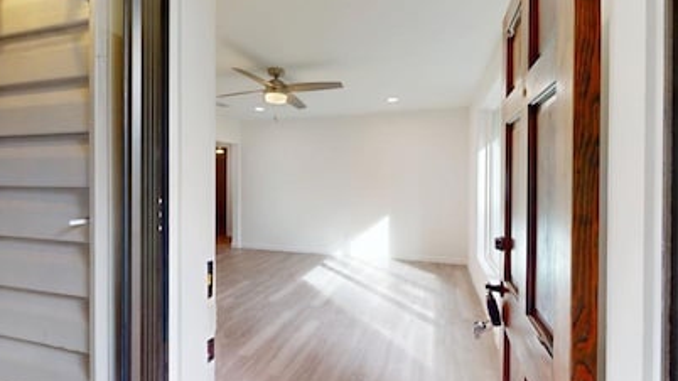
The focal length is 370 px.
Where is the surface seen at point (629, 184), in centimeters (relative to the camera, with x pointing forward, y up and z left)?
(59, 1, -44)

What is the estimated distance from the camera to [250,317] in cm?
368

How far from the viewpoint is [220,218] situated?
26.1ft

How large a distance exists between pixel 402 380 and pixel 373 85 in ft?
10.6

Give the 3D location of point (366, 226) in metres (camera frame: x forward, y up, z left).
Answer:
(6.54, -0.62, -0.46)

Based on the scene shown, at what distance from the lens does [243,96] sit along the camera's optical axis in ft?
16.7

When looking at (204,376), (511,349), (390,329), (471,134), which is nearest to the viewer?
(204,376)

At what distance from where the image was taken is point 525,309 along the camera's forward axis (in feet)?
3.66

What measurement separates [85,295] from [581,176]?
1.21 metres

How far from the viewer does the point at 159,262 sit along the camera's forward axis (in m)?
0.95

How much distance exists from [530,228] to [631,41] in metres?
0.63

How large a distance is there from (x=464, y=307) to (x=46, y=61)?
4.13 meters

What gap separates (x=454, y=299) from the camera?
14.5 ft

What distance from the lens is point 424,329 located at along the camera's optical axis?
352 centimetres

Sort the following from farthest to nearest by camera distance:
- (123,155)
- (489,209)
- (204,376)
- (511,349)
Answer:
1. (489,209)
2. (511,349)
3. (204,376)
4. (123,155)

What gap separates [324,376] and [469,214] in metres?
3.97

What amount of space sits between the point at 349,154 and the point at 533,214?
5536 millimetres

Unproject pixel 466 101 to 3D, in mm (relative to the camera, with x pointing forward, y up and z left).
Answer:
(5564, 1324, -1869)

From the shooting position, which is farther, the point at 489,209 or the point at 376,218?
the point at 376,218

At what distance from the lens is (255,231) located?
7.16 metres

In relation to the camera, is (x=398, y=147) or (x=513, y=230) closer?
(x=513, y=230)

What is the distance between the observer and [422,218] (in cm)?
629
